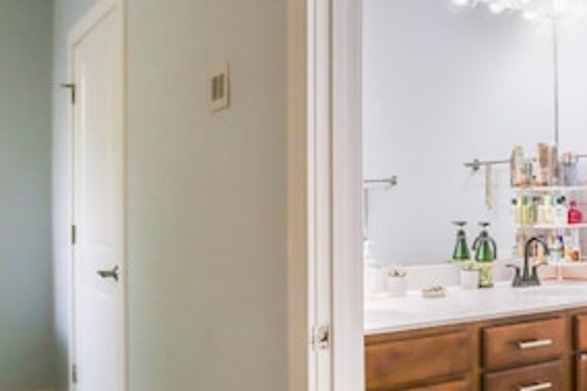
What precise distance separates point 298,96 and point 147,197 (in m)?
1.04

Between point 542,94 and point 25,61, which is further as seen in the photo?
point 25,61

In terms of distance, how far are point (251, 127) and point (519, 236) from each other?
65.6 inches

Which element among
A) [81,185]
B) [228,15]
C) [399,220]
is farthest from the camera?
[81,185]

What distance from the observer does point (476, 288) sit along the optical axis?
100 inches

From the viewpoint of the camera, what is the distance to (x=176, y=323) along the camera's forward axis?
2.06m

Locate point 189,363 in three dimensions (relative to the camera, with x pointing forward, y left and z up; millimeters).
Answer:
(1985, 316, -509)

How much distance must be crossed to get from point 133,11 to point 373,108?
3.23 ft

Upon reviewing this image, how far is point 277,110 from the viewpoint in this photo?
1518mm

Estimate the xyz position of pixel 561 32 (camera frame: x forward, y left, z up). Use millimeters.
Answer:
(2978, -1257, 767)

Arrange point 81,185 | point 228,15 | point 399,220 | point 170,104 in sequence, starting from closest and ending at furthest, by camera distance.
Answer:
1. point 228,15
2. point 170,104
3. point 399,220
4. point 81,185

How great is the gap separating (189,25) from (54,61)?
2.05 meters

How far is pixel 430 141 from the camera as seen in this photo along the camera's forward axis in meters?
2.67

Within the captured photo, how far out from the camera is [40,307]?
374cm

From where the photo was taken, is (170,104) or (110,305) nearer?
(170,104)

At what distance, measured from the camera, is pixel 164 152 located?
2142 mm

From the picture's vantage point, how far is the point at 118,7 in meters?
2.59

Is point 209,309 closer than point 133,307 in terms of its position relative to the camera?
Yes

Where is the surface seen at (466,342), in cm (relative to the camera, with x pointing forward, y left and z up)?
(189, -51, -43)

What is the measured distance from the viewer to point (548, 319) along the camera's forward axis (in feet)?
6.83

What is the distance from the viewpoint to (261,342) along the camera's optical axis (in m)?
1.59

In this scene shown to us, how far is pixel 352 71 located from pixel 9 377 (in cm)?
308

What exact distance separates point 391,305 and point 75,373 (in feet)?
6.24
